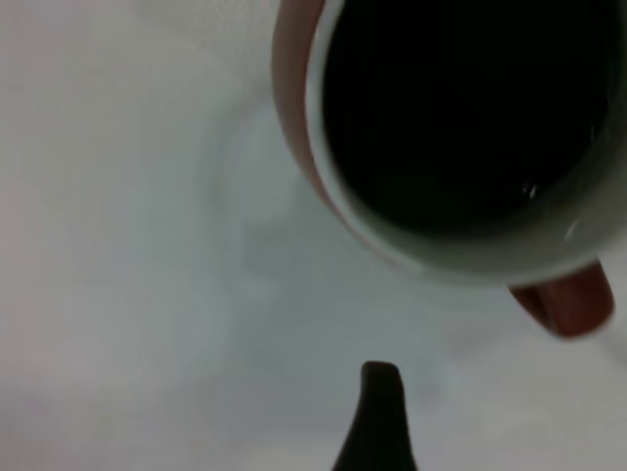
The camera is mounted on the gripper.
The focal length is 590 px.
Looking through the camera, point column 127, row 306 is about 24 centimetres away.
The depth of point column 585, row 443 is 28 centimetres.
The depth at point column 185, row 281 is 24 centimetres.
Point column 227, row 446 has a depth from the camera of 27 centimetres.
The depth at point column 96, row 266 is 23 centimetres.
From where the picture was taken, point column 180, row 110 is about 22 centimetres away.
The distance from the camera to point column 182, row 142 comes out to 22 centimetres.
The real-world distance between point column 185, row 281 and point column 227, row 446 is approximately 8 centimetres.
